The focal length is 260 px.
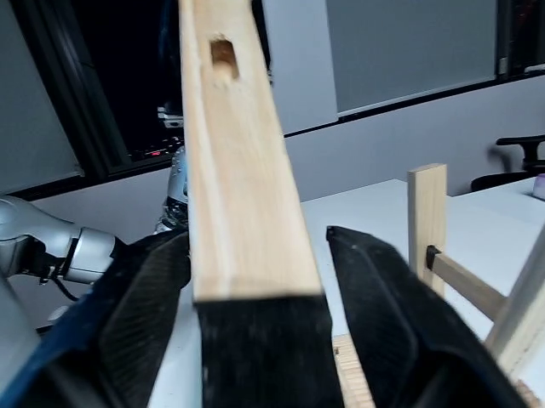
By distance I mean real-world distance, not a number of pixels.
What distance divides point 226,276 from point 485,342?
22.2cm

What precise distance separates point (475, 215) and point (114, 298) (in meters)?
0.754

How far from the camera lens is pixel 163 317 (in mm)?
77

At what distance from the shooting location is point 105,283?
0.065m

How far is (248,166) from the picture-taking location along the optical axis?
96mm

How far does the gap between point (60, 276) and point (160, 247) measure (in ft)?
1.165

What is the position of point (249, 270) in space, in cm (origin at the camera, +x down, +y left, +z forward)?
(1.6, 0.6, 8.1)

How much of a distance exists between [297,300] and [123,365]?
4.7 cm

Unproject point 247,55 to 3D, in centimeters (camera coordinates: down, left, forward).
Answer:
(-7.0, 0.8, 11.1)

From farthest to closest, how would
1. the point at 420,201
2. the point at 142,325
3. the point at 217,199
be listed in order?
the point at 420,201, the point at 217,199, the point at 142,325

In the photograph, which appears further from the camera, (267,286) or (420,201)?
(420,201)

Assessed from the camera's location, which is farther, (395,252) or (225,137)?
(225,137)

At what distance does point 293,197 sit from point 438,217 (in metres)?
0.246

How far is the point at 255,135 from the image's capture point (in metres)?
0.101

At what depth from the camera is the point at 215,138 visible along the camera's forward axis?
0.099 meters

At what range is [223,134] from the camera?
0.329 feet

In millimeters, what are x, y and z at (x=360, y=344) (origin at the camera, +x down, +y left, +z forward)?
(35, -26, 72)

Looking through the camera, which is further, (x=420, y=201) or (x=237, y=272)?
(x=420, y=201)

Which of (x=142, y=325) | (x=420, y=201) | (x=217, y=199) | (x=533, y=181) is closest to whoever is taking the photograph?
(x=142, y=325)

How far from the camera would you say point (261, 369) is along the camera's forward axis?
0.066 meters

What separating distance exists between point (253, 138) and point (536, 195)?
82.4 cm

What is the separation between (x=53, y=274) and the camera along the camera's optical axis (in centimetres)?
33.1

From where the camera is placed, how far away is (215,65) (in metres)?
0.110
